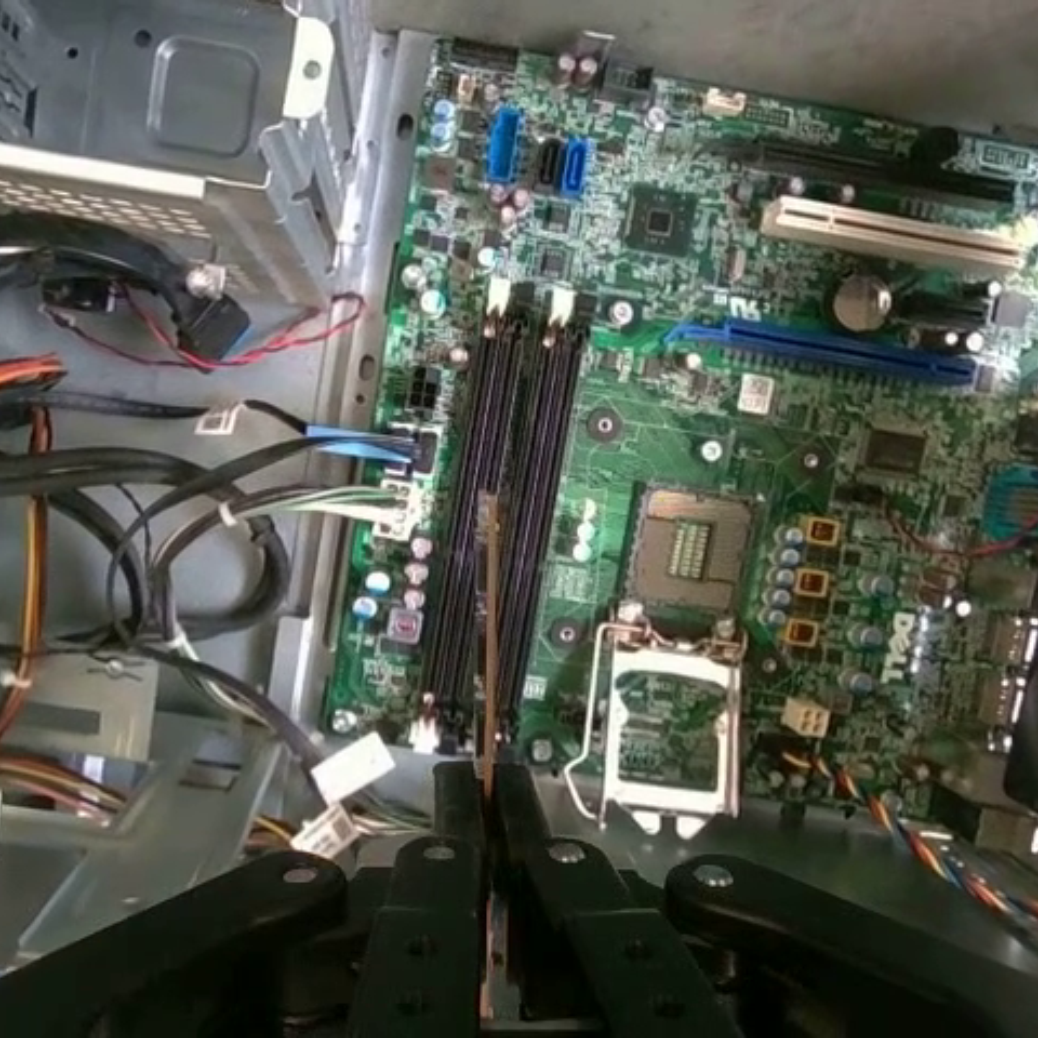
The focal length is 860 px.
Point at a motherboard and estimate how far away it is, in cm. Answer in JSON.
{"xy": [727, 344], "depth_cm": 29.7}
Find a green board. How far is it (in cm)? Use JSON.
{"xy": [794, 442], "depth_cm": 30.3}
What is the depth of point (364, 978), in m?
0.081
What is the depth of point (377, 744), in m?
0.279
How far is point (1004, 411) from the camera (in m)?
0.305
